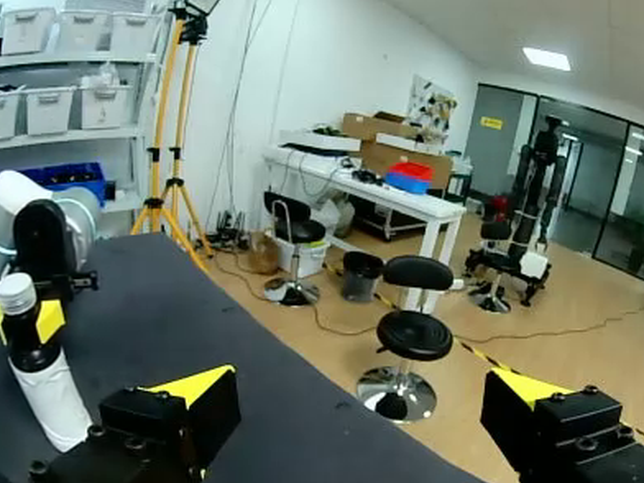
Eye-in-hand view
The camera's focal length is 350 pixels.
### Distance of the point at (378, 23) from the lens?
Roughly 3.13 metres.

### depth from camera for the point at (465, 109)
Roughly 5.03 metres.

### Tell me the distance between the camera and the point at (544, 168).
Roughly 2.39 metres.

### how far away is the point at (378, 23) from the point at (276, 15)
Roughly 1.30 metres.

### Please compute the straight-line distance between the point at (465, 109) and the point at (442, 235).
Roughly 2.52 metres.

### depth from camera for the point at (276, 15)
Roughly 2.39 metres.

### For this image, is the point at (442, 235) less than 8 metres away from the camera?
Yes.

